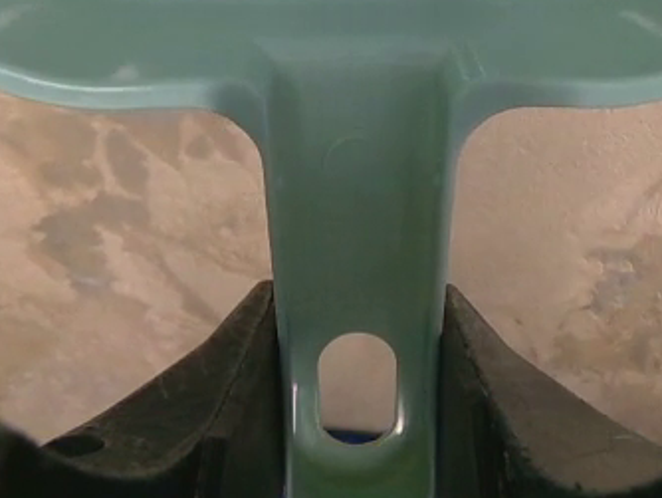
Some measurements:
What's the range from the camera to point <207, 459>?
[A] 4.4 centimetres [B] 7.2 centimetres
B
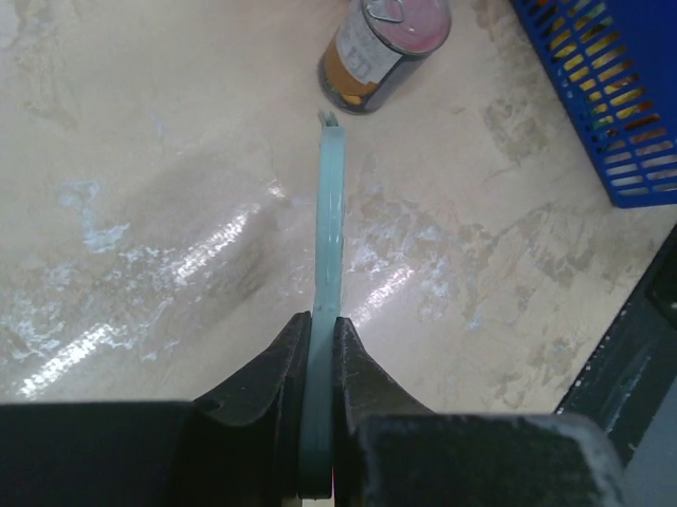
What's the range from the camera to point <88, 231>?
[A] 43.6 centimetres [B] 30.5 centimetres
B
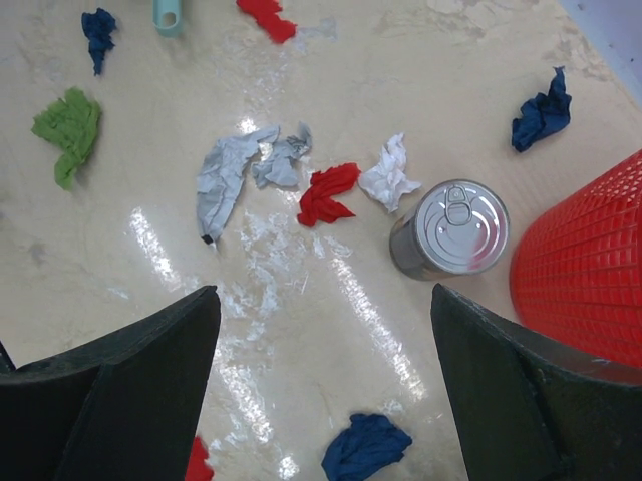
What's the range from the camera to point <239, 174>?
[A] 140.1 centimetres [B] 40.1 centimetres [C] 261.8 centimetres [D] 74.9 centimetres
B
